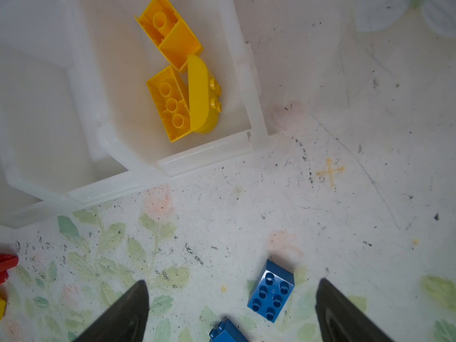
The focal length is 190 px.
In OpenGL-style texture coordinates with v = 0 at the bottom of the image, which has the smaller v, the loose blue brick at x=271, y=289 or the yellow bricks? The loose blue brick.
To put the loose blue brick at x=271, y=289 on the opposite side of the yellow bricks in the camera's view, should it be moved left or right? Left.
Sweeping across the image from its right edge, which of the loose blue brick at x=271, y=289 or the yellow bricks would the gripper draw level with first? The loose blue brick.
